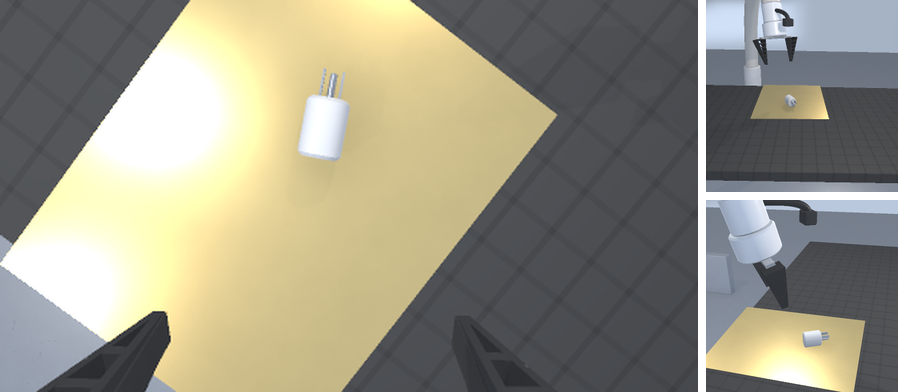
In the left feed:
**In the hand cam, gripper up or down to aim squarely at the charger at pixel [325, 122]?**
Move the hand up.

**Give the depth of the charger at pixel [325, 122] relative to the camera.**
Roughly 24 cm from the viewpoint.

